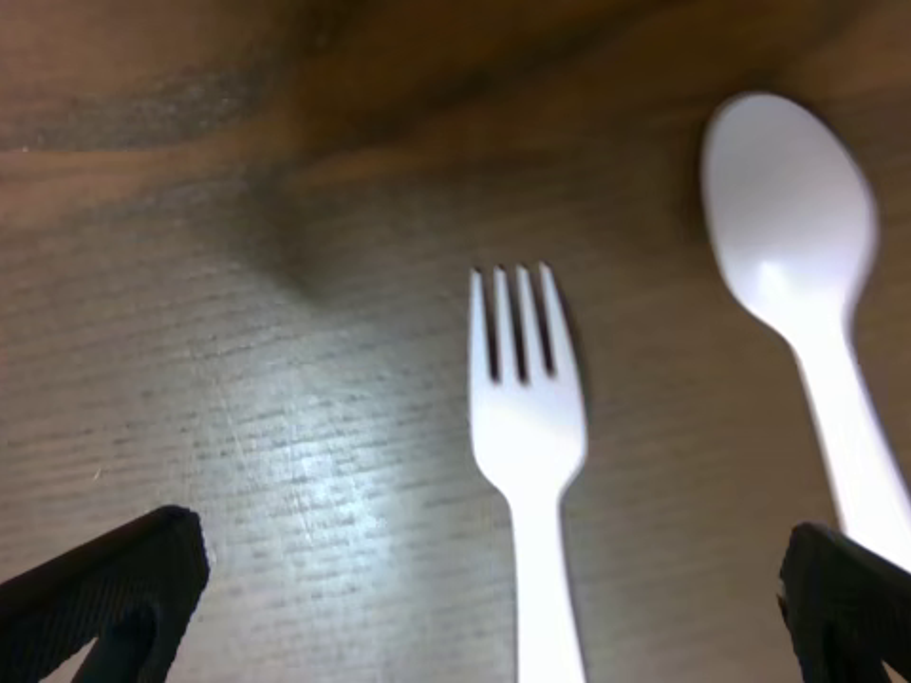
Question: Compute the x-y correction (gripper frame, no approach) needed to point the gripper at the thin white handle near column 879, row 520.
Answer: 0.104 m right, 0.040 m down

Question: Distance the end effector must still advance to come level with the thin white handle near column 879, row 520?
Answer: 0.056 m

